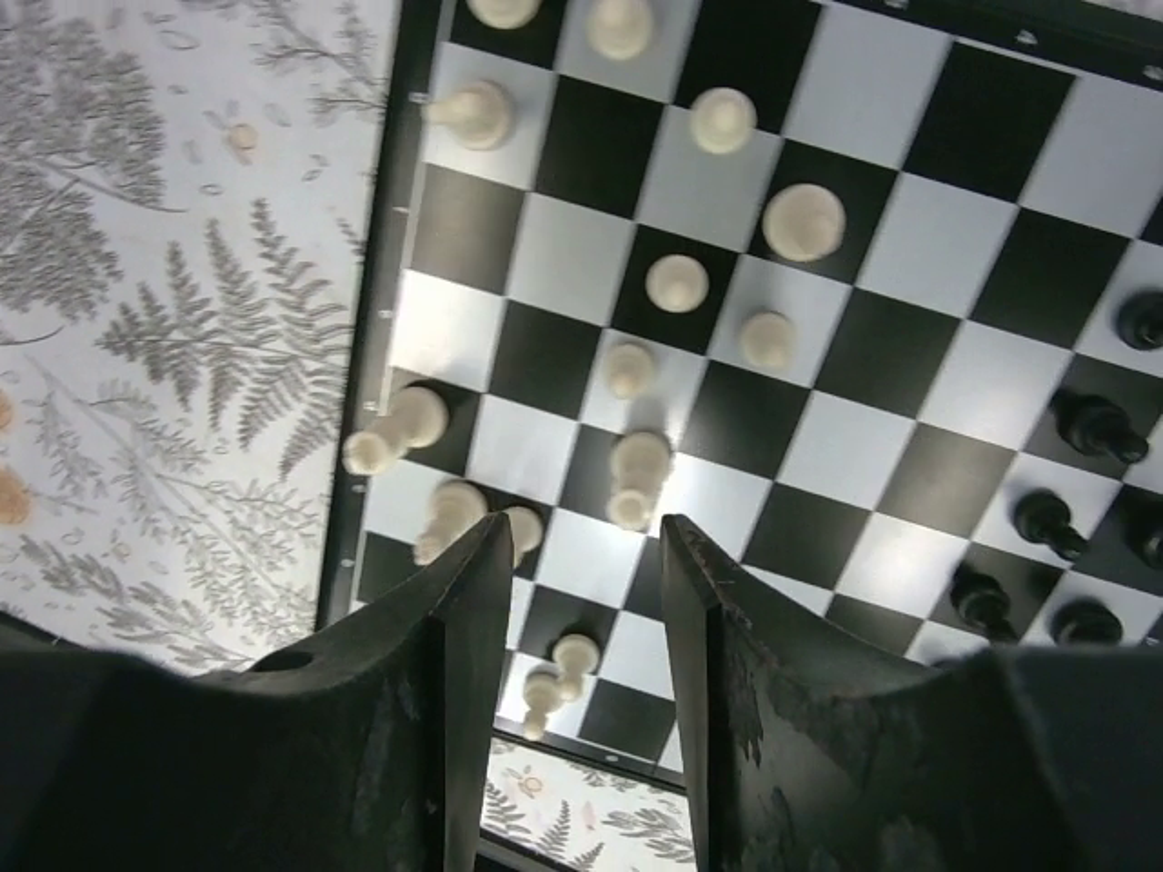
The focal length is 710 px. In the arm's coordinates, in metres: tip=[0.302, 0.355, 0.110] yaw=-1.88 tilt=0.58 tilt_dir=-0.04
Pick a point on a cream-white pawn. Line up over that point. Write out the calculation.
Cream-white pawn: pixel (413, 422)
Going straight down, the gripper lands at: (625, 430)
Gap right in the image ≈ -0.064 m
Gap up in the image ≈ 0.004 m
Image right, in the arm's axes = (cos(yaw), sin(yaw)) = (cos(-1.88), sin(-1.88)) = (-0.304, -0.953)
Image up, in the arm's axes = (-sin(yaw), cos(yaw)) = (0.953, -0.304)
Move = gap right × image right + gap up × image up = -0.064 × (-0.304, -0.953) + 0.004 × (0.953, -0.304) = (0.023, 0.060) m
New position = tip + move = (0.302, 0.355) + (0.023, 0.060) = (0.325, 0.415) m
Distance to move = √(0.023² + 0.060²) = 0.064 m
Lined up already (within 0.02 m)? 0.064 ≥ 0.02, so no
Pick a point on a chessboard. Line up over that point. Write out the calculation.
Chessboard: pixel (858, 473)
Going straight down, the gripper lands at: (625, 430)
Gap right in the image ≈ 0.072 m
Gap up in the image ≈ -0.012 m
Image right, in the arm's axes = (cos(yaw), sin(yaw)) = (cos(-1.88), sin(-1.88)) = (-0.304, -0.953)
Image up, in the arm's axes = (-sin(yaw), cos(yaw)) = (0.953, -0.304)
Move = gap right × image right + gap up × image up = 0.072 × (-0.304, -0.953) + (-0.012) × (0.953, -0.304) = (-0.033, -0.065) m
New position = tip + move = (0.302, 0.355) + (-0.033, -0.065) = (0.269, 0.290) m
Distance to move = √((-0.033)² + (-0.065)²) = 0.073 m
Lined up already (within 0.02 m)? 0.073 ≥ 0.02, so no
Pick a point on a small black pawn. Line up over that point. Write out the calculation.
Small black pawn: pixel (1083, 622)
Going straight down, the gripper lands at: (625, 430)
Gap right in the image ≈ 0.145 m
Gap up in the image ≈ -0.057 m
Image right, in the arm's axes = (cos(yaw), sin(yaw)) = (cos(-1.88), sin(-1.88)) = (-0.304, -0.953)
Image up, in the arm's axes = (-sin(yaw), cos(yaw)) = (0.953, -0.304)
Move = gap right × image right + gap up × image up = 0.145 × (-0.304, -0.953) + (-0.057) × (0.953, -0.304) = (-0.098, -0.121) m
New position = tip + move = (0.302, 0.355) + (-0.098, -0.121) = (0.204, 0.234) m
Distance to move = √((-0.098)² + (-0.121)²) = 0.156 m
Lined up already (within 0.02 m)? 0.156 ≥ 0.02, so no
